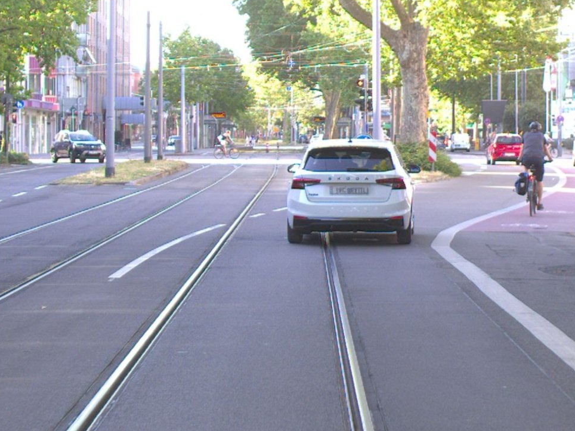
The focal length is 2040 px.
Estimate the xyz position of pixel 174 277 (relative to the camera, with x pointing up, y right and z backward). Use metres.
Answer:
(-0.63, -1.14, -20.77)

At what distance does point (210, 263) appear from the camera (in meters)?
23.1

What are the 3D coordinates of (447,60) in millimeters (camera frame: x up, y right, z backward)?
(5924, 6151, -78375)

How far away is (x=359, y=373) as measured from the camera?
12971 millimetres

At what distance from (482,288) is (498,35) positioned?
60.4m

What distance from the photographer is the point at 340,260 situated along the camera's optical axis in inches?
941

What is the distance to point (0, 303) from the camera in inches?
701

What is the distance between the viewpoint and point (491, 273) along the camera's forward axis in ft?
70.8

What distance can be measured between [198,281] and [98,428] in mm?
9980

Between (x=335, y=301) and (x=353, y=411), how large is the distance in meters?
6.99

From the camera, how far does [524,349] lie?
14363 mm

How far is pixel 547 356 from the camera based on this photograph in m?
13.9

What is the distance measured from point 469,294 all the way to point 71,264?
5.68m

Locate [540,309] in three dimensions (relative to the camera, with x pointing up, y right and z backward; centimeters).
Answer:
(-80, 219, -1768)

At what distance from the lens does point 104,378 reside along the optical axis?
40.5 ft

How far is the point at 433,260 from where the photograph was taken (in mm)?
23934
